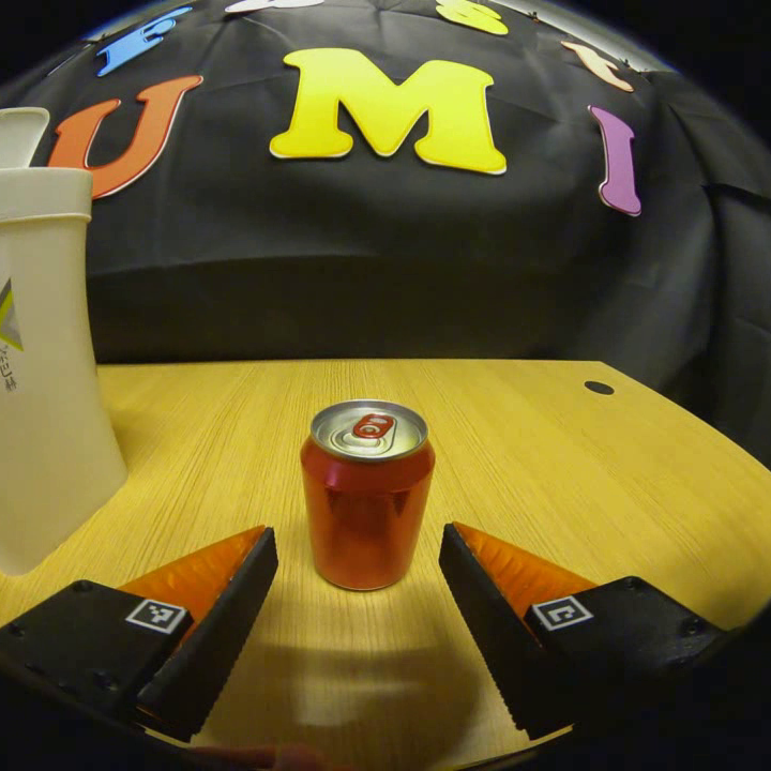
Estimate the red pop can's real width, not how big it looks in the image.
5.7 cm.
Would you say the red pop can or the wooden desktop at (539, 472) is farther from the camera?
The wooden desktop.
